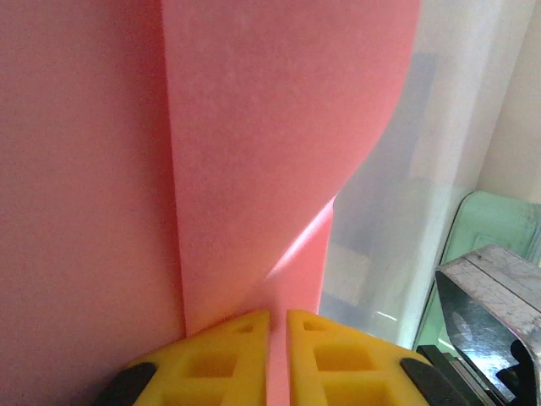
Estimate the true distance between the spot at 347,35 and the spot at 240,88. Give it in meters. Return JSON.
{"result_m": 0.044}
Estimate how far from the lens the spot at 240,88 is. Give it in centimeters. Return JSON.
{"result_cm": 7.0}
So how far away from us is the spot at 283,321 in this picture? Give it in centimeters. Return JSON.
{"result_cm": 10.6}
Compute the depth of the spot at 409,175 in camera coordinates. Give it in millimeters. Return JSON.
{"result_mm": 189}
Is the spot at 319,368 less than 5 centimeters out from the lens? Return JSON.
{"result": false}
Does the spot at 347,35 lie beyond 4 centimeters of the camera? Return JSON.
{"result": true}
